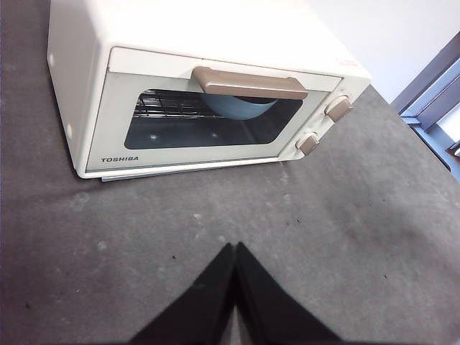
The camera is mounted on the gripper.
For a straight-on approach to the beige bar handle seen at 214,82, what lateral and vertical repositioning does the gripper need first? Answer in cm. Number only. Use signs: + is right and up.

-2.0, +4.5

how far is the blue bowl seen at 233,108 in front of gripper along the direction its pointing
Answer in cm. Number only.

28.3

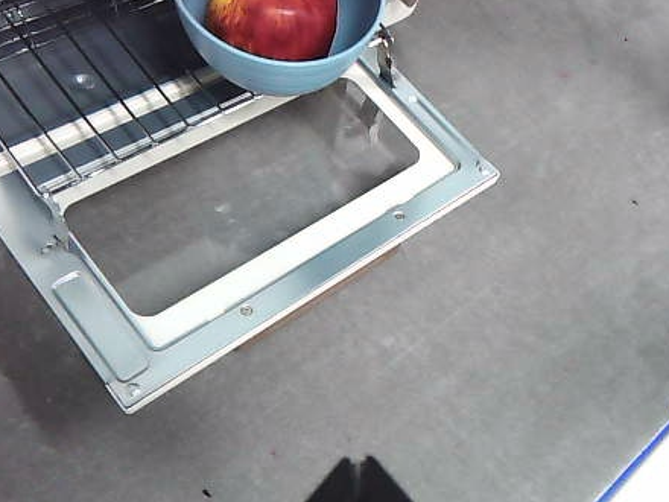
For a straight-on approach to the blue bowl seen at 289,76, what lateral and vertical repositioning does the gripper need first? Answer in cm. Number only. Count right and up as positive.

-4.2, +5.7

how far is the blue bowl seen at 289,76 in front of gripper along the direction its pointing
Answer in cm. Number only.

32.0

